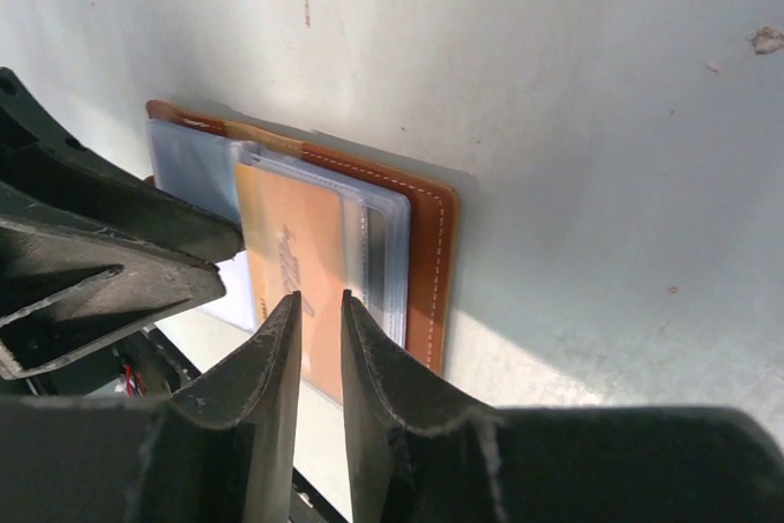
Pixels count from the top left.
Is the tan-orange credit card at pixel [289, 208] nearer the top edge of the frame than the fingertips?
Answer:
yes
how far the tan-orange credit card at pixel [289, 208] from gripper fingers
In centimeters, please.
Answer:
3.7
